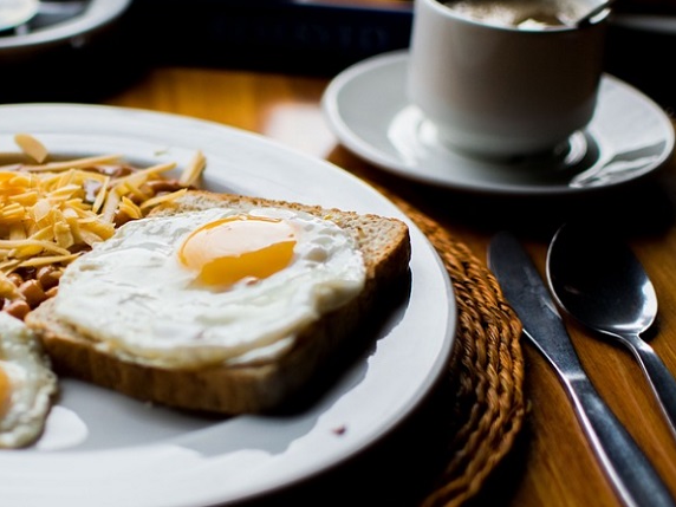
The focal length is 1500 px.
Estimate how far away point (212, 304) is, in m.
0.490
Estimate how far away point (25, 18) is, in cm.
69.2
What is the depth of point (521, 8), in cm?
63.2
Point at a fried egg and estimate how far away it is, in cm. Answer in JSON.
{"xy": [209, 285], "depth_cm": 50.0}
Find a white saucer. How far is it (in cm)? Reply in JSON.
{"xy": [431, 162], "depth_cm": 63.4}
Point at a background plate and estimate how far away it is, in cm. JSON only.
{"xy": [1, 46], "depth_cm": 66.4}
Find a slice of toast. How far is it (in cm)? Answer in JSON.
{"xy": [245, 375], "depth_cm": 46.2}
